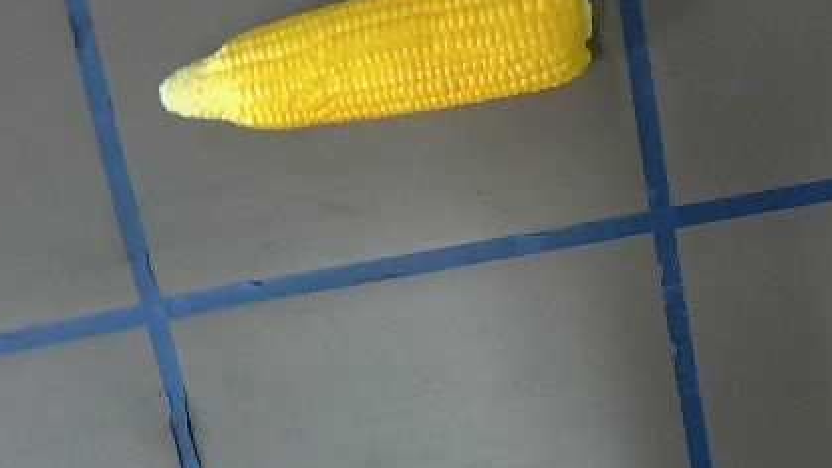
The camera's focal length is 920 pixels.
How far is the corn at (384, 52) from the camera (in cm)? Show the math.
Actual size: about 18.2 cm
Opposite edges: (162, 94), (591, 14)
Apparent size = sqrt((591 - 162)^2 + (94 - 14)^2) = 436 px
Depth = focal length * actual size / apparent size = 920 * 18.2 / 436 = 38.4 cm
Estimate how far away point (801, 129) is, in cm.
40.6
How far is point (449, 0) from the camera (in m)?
0.358
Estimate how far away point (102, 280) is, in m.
0.425
